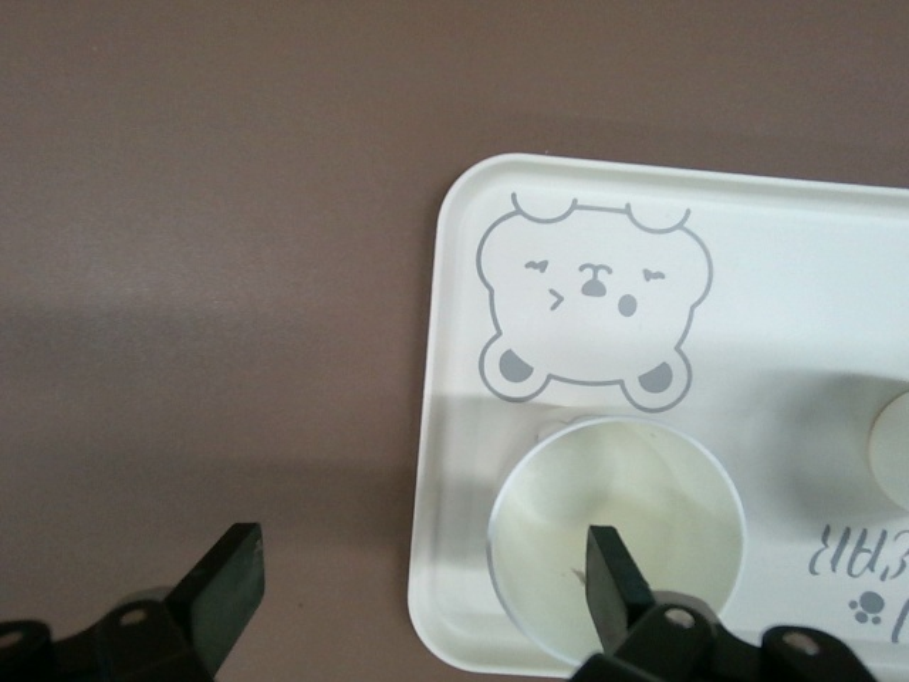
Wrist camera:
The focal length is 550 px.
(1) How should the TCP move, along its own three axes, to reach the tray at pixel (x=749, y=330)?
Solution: Right: 13.9 centimeters, up: 6.3 centimeters and forward: 8.4 centimeters
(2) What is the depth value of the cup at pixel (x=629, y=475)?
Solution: About 23.7 centimeters
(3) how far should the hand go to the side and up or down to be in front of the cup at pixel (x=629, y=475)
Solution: Right: 8.4 centimeters and up: 0.1 centimeters
